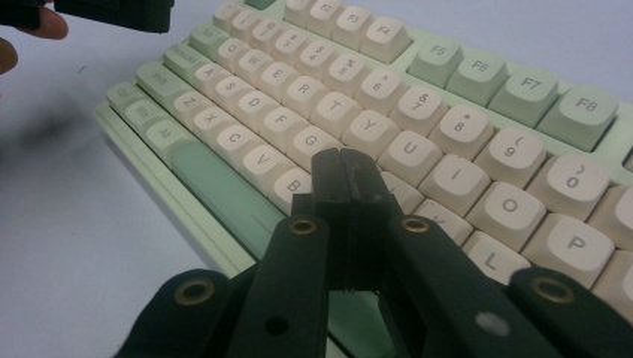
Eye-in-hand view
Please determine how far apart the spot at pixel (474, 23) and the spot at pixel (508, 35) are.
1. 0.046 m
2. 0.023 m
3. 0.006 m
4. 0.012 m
2.
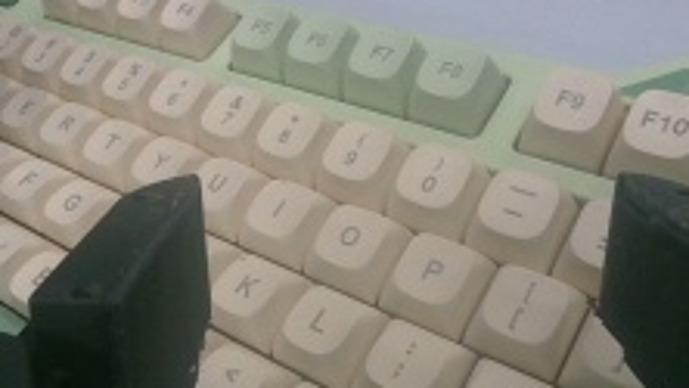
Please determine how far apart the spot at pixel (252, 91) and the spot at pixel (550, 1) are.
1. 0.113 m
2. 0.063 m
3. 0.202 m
1.
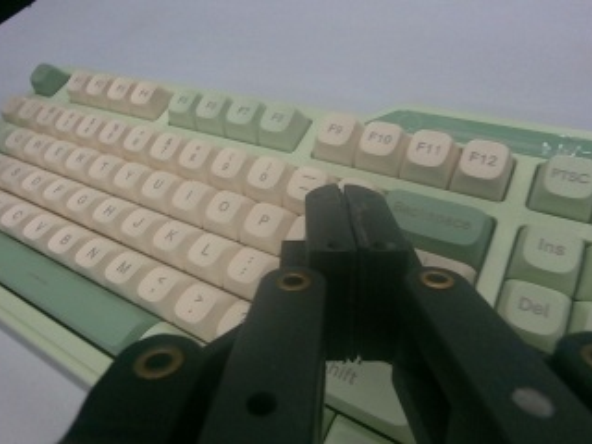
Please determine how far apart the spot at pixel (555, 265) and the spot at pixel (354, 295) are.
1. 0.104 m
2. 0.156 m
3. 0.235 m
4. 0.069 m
4.
